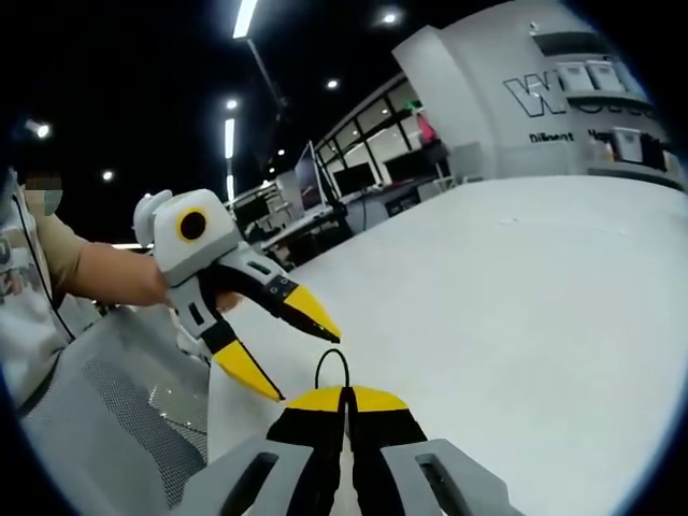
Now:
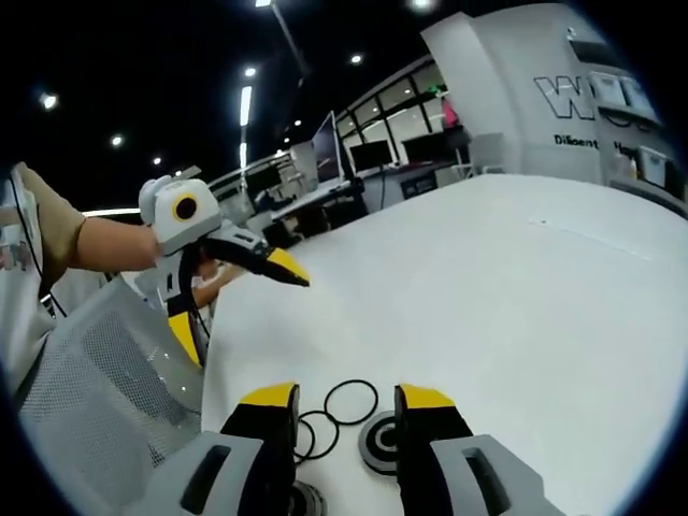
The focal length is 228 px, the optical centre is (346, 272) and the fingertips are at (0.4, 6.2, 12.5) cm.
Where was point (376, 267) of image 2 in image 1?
[362, 282]
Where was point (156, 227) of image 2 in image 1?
[157, 252]
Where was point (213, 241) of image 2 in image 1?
[226, 269]
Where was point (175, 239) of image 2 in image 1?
[182, 265]
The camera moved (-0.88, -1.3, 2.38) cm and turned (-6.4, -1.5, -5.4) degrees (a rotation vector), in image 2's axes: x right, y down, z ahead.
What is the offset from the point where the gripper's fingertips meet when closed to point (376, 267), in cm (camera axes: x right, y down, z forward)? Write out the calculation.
Same point in image 1: (362, 282)
Lens distortion: small
Corrected for the turn = (362, 282) rotated by (6.4, 1.5, 5.4) degrees = (368, 258)
Parallax in y = 258 - 267 = -9 px, too small to triangulate
Estimated depth ≈ 34.6 cm
Right of the camera = (x - centre x) · depth / focal length = (376 - 346) · 34.6 / 228 = 4.6 cm
Down from the camera = (y - centre y) · depth / focal length = (267 - 272) · 34.6 / 228 = -0.8 cm
Offset = (right, down, depth) - fingertips = (4.6, -0.8, 34.6) - (0.4, 6.2, 12.5) = (4.2, -7.0, 22.1) cm
Between the fingers? no
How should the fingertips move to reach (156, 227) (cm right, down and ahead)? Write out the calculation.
Same point in image 1: (157, 252)
Lens distortion: too large to triangulate
Estimated depth ≈ 15.9 cm
Right of the camera ≈ -18.3 cm
Down from the camera ≈ -4.3 cm
Offset = (right, down, depth) - fingertips = (-18.3, -4.3, 15.9) - (0.4, 6.2, 12.5) = (-18.7, -10.5, 3.4) cm
Between the fingers? no
